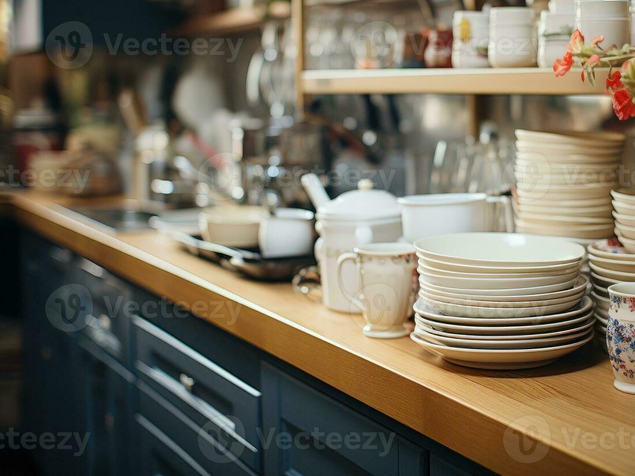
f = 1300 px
Input: For my depth test, please say which of the white plate @ x=500, y=355 and the teapot lid is the farther object. Reply in plain English.
Output: The teapot lid.
Input: Which is larger when measured along its greatest length, the white plate @ x=500, y=355 or the teapot lid? Reply in plain English.
Output: The bigger one is the white plate.
Input: real length of the white teapot? Reply in plain English.
Output: About 0.6ft, I think.
Input: What's the depth to the white teapot? Reply in plain English.
Output: Somewhere near 5.5ft.
